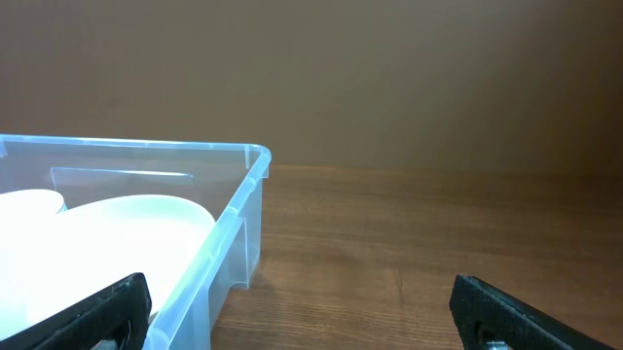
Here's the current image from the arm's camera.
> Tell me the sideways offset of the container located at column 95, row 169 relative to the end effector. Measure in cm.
26.4cm to the left
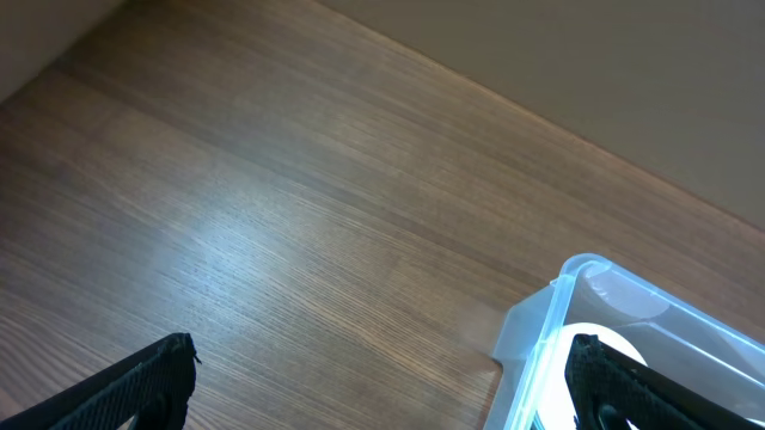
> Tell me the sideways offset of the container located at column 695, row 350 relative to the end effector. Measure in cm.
27.4cm to the right
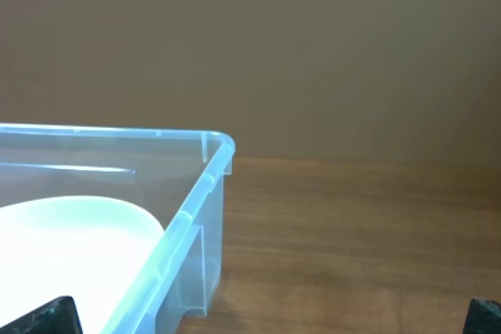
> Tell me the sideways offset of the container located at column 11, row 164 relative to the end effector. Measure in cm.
26.4cm to the left
